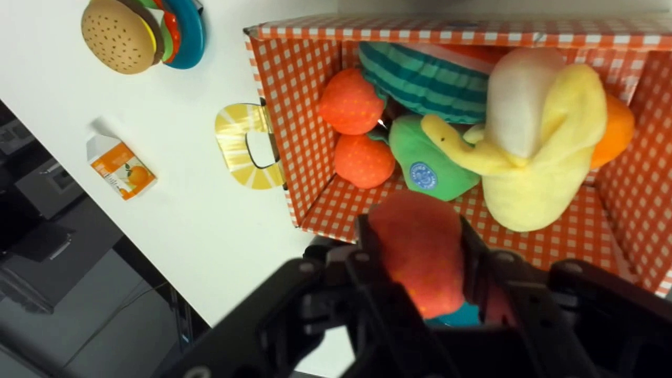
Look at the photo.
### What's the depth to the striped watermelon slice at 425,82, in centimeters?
25.1 cm.

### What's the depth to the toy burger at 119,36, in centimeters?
33.3 cm.

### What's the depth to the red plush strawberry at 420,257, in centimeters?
15.1 cm.

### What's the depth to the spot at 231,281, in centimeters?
11.0 cm.

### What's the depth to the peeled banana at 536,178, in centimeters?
21.2 cm.

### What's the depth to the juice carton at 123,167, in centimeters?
54.4 cm.

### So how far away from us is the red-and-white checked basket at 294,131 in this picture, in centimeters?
30.2 cm.

